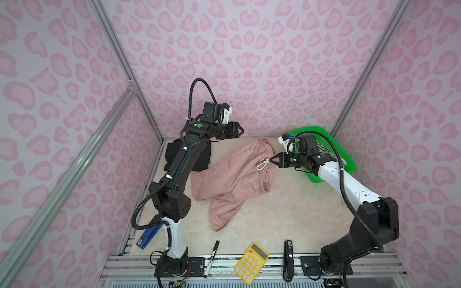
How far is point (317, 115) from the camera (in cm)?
113.4
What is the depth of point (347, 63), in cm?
88.8
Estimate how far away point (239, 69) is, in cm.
91.9
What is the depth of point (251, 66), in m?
0.913
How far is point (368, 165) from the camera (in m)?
0.941
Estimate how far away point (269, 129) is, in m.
1.210
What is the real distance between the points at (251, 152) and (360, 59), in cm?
70.2
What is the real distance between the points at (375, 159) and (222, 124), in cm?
78.5
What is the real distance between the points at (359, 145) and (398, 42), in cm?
49.6
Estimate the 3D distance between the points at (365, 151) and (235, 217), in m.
0.768
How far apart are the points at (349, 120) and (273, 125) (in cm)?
44.9
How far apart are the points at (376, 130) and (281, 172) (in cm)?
51.4
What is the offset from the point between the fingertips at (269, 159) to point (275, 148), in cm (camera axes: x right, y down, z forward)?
2.8, -5.5, 0.3
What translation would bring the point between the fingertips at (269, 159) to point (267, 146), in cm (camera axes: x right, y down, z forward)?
-0.1, -6.3, 3.9
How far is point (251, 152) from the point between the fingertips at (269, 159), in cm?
10.6
